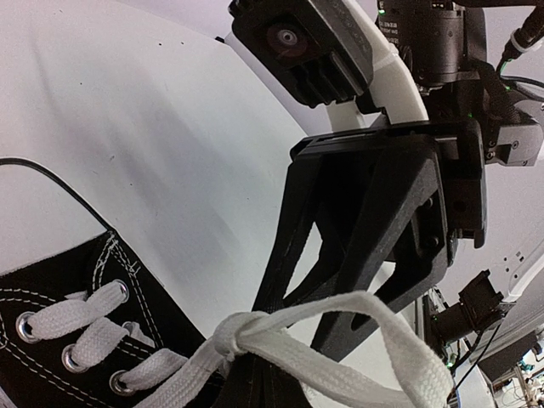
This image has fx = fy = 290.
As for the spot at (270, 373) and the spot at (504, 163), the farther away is the spot at (504, 163).
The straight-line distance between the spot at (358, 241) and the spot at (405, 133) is 6.0 centimetres.
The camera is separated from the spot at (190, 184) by 22.8 centimetres.
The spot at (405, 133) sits 11.7 centimetres from the camera.
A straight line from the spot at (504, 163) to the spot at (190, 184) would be 24.2 centimetres long.
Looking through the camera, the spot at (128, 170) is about 18.6 centimetres away.
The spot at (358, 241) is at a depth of 9.1 centimetres.
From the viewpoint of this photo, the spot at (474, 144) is 9.7 centimetres away.
